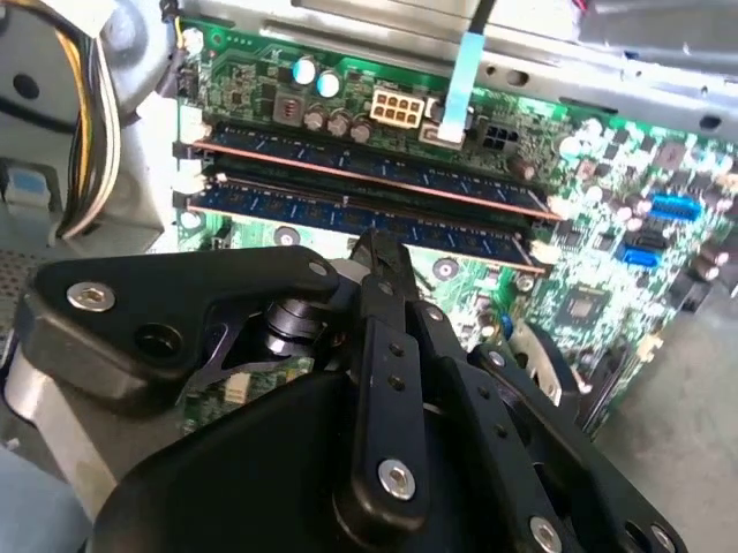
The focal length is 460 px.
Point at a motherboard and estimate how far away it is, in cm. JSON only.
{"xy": [501, 244], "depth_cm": 18.6}
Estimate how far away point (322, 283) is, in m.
0.10
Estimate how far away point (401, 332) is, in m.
0.10
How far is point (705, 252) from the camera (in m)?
0.20
